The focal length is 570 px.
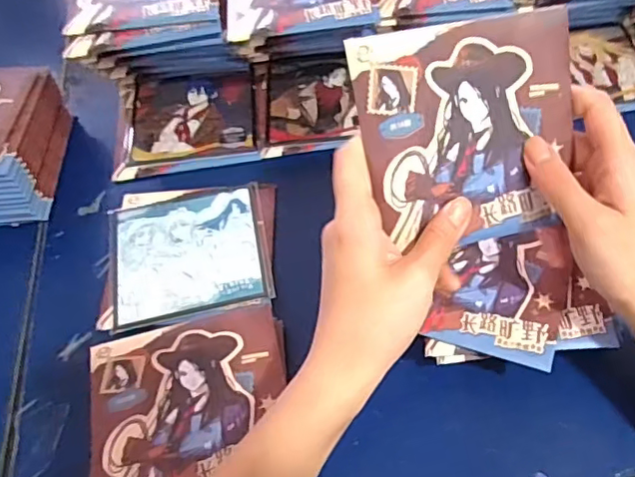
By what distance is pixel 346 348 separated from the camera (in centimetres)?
27.7

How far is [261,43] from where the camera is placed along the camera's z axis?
49.8cm

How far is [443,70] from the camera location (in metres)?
0.292

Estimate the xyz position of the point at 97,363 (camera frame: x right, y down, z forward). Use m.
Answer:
(-0.138, 0.082, 0.392)

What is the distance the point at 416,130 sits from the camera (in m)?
0.301

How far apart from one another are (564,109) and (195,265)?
275 mm

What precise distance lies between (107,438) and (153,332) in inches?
2.87

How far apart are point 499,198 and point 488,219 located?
1.3cm

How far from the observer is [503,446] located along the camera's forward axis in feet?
1.078

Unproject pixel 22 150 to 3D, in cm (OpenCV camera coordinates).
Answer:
(-21.3, -6.4, 47.1)

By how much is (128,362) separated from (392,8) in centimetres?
33.9

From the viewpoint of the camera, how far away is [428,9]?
1.566ft

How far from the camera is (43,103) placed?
0.507 m

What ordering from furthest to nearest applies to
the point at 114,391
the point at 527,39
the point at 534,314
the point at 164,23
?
the point at 164,23 → the point at 114,391 → the point at 534,314 → the point at 527,39

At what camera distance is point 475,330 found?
1.083 ft

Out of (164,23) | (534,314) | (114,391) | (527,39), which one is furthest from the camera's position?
(164,23)

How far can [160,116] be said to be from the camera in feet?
1.749

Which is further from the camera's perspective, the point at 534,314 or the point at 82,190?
the point at 82,190

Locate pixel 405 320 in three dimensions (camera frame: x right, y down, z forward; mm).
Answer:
(46, 42, 282)

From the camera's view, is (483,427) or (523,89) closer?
(523,89)

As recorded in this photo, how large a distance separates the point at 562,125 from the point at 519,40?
0.053 m

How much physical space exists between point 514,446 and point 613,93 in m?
0.336
